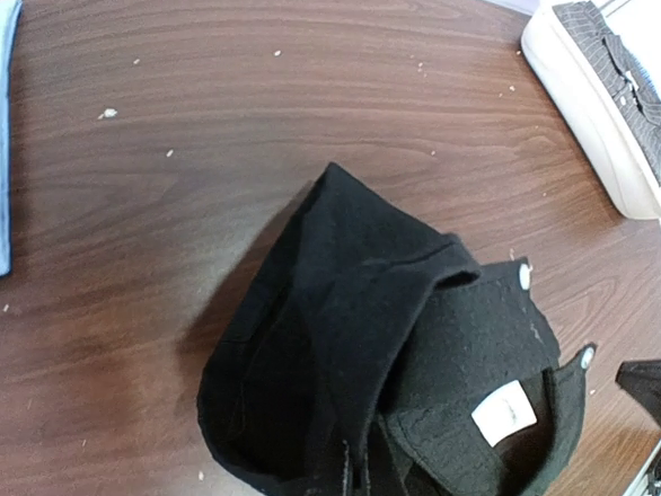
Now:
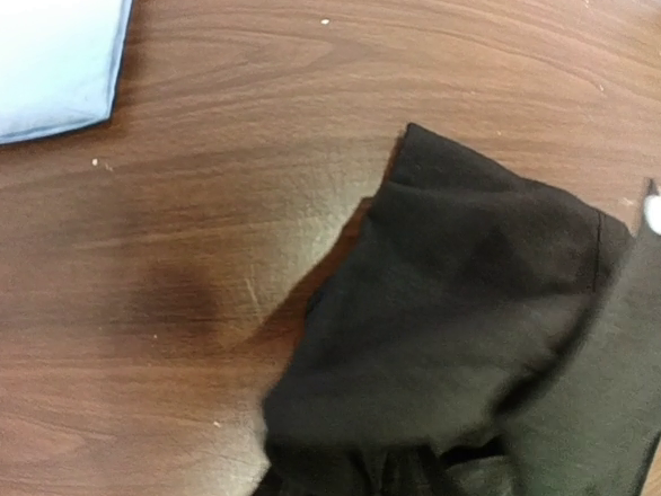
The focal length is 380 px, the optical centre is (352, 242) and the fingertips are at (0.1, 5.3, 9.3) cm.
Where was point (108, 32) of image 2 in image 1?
out of view
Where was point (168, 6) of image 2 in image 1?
[40, 153]
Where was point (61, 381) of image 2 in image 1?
[20, 489]
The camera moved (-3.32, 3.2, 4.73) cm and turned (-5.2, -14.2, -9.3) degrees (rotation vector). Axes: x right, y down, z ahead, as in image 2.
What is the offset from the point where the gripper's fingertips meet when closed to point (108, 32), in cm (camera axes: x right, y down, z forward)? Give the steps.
Match in image 1: out of view, so can't triangulate
Depth ≈ 14.2 cm
Right of the camera ≈ -12.1 cm
Down from the camera ≈ -10.5 cm
From the fingertips = (right, down, depth) − fingertips = (-12.1, -10.5, 14.2) − (0.1, 5.3, 9.3) = (-12.2, -15.8, 4.9) cm
Would closing now pinch that exact spot? no
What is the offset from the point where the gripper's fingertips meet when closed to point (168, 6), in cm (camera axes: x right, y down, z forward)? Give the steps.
Match in image 1: (40, 153)
Lens distortion: too large to triangulate
Depth ≈ 17.2 cm
Right of the camera ≈ -10.6 cm
Down from the camera ≈ -13.6 cm
From the fingertips = (right, down, depth) − fingertips = (-10.6, -13.6, 17.2) − (0.1, 5.3, 9.3) = (-10.7, -18.9, 7.9) cm
Would closing now pinch that exact spot? no
